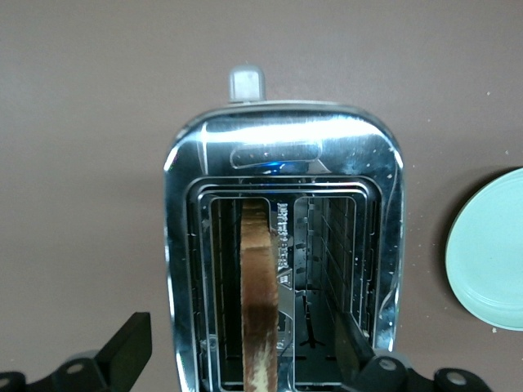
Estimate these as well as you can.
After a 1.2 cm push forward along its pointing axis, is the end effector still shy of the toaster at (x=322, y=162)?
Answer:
yep
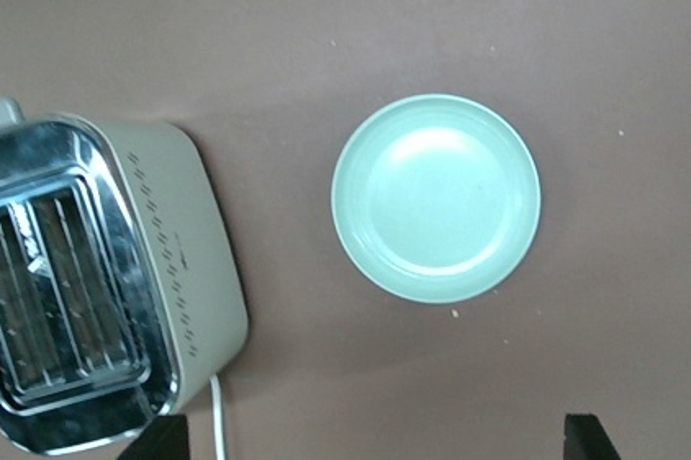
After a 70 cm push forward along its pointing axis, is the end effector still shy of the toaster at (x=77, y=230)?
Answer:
nope
